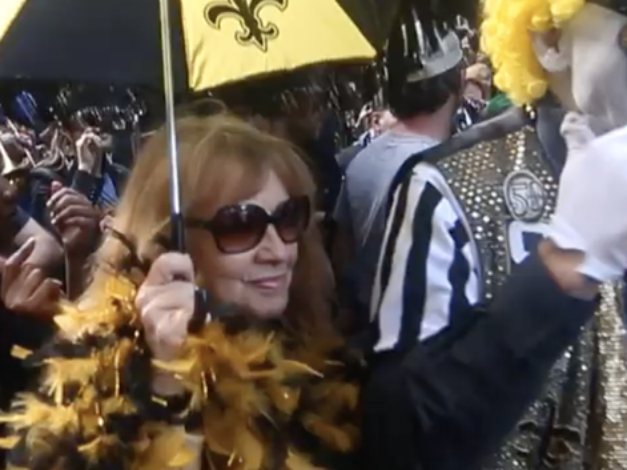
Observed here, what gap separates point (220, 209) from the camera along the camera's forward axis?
1522mm

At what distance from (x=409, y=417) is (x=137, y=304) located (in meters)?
0.51

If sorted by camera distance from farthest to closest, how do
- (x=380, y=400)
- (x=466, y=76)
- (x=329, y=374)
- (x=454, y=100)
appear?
1. (x=466, y=76)
2. (x=454, y=100)
3. (x=329, y=374)
4. (x=380, y=400)

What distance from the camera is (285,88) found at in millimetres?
2107

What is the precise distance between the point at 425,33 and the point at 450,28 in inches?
2.7

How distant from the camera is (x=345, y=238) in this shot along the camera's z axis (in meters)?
2.25

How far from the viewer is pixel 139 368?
1429 mm

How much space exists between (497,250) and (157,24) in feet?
3.22

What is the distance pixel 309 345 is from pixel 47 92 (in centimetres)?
104

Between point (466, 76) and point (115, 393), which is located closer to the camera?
point (115, 393)

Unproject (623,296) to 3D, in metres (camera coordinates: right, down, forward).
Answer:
(0.57, 0.11, 1.52)

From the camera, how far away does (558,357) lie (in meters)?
1.25

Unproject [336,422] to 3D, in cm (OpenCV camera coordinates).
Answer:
(4, 37, 158)

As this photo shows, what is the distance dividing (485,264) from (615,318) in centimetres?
27

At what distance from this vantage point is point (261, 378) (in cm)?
150

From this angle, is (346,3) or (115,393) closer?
(115,393)

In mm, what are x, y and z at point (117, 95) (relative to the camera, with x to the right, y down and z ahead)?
(-552, -392, 2164)

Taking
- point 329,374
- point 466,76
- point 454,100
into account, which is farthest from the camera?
point 466,76

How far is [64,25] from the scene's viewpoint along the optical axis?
187cm

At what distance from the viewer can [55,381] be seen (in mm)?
1461

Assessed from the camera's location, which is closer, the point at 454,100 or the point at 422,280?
the point at 422,280

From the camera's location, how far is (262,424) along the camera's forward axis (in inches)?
59.0

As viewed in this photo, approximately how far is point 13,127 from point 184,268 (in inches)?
62.5
